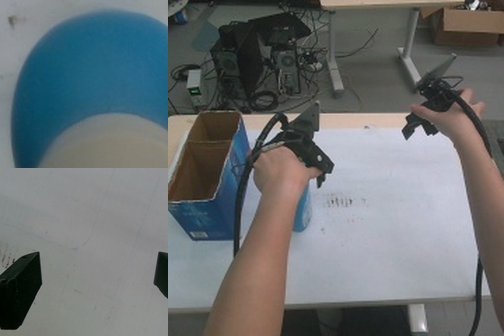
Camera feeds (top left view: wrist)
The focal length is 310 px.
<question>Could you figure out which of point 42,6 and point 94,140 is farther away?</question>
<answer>point 42,6</answer>
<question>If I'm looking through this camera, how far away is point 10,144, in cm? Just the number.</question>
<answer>25.0</answer>
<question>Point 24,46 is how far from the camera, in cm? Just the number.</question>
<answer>23.4</answer>
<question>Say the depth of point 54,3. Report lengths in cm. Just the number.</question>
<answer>22.6</answer>
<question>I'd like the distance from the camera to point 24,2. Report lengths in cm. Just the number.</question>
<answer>22.8</answer>
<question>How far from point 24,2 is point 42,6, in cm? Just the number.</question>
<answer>1.2</answer>
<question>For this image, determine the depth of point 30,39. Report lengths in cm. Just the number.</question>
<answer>23.3</answer>
